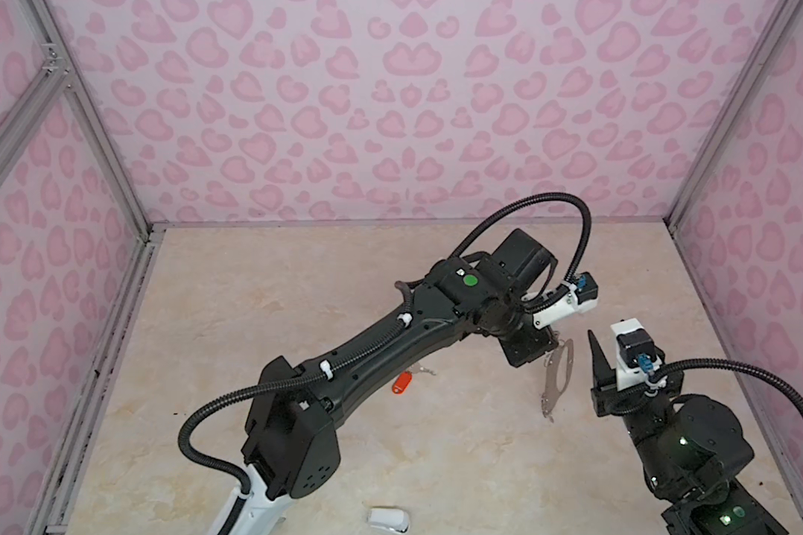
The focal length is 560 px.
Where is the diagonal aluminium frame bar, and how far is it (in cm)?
(33, 103), 85.5 cm
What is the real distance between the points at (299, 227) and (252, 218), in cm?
11.1
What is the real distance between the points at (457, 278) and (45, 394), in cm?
75.2
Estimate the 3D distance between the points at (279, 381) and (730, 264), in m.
0.97
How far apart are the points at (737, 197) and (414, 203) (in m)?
0.62
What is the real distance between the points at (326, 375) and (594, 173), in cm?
85.7
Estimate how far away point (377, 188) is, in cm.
118.8
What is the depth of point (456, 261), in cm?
63.3
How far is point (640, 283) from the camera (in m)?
1.13
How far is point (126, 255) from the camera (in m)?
1.22
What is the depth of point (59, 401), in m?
0.98
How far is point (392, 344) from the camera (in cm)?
56.2
